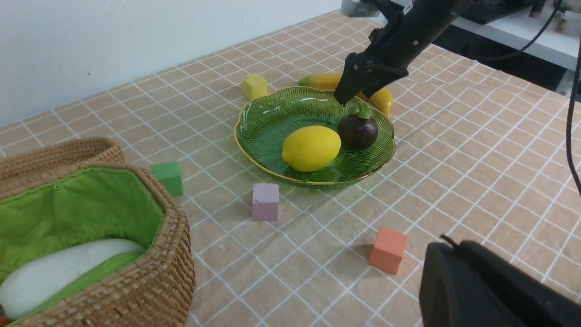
How wide do my fingers need to spread to hold the lemon at [311, 146]? (Unit: centimetres)
8.8
